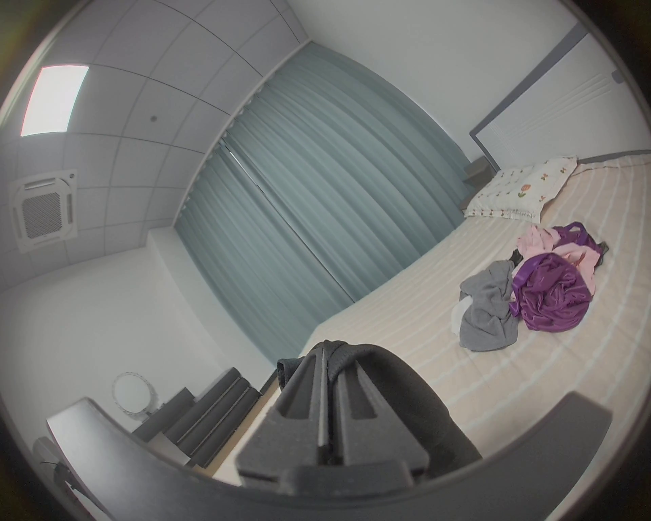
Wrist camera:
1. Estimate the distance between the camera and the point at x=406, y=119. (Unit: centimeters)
122 centimeters
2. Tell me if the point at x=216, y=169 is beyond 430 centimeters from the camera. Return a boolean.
false
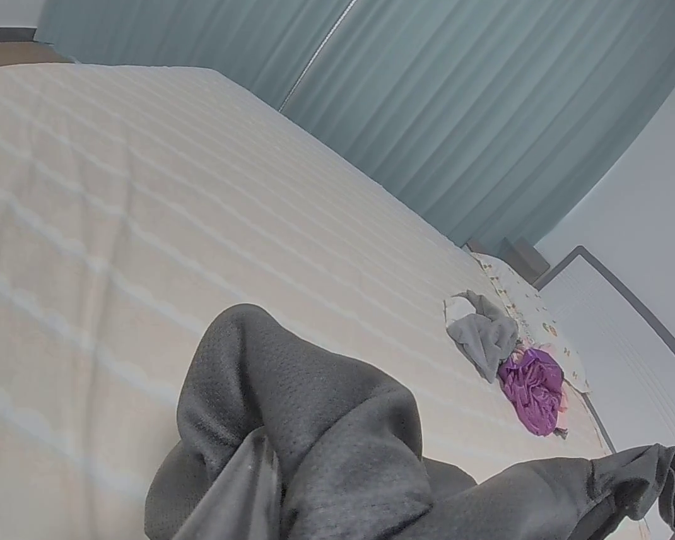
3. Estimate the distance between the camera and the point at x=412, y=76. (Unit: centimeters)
146 centimeters
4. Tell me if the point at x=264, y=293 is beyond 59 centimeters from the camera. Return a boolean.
false
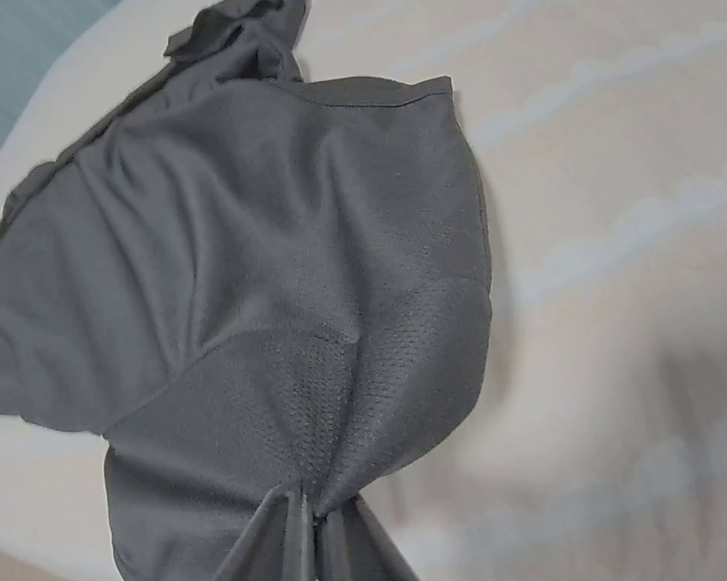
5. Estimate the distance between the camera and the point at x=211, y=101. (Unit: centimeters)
22 centimeters
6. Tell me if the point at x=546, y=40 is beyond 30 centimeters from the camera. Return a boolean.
false
